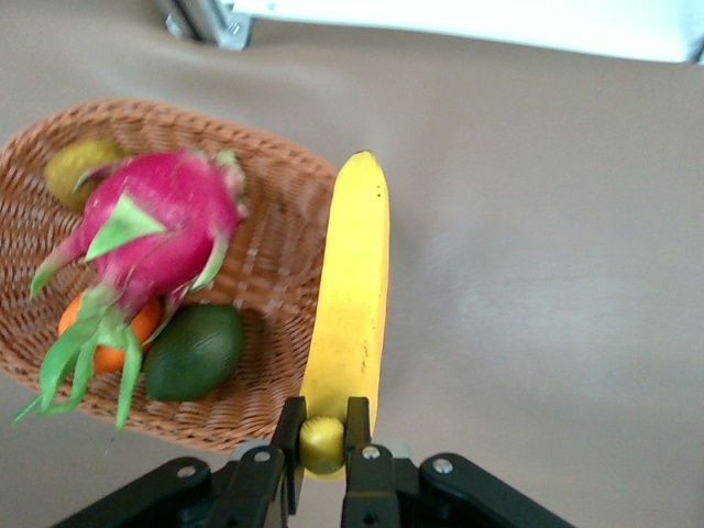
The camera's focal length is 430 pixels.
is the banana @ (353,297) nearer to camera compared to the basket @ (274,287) Yes
